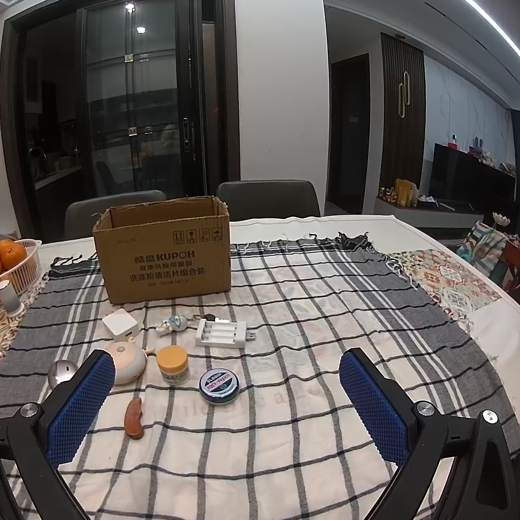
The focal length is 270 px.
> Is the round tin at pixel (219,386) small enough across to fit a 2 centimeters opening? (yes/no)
no
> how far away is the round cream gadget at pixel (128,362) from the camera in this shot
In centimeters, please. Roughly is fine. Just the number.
33
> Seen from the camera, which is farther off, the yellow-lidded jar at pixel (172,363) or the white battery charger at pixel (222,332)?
white battery charger
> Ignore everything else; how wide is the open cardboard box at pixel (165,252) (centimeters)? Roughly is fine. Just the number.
23
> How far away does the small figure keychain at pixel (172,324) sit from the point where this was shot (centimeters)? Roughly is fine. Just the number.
41
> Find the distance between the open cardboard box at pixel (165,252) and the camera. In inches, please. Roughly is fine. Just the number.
18
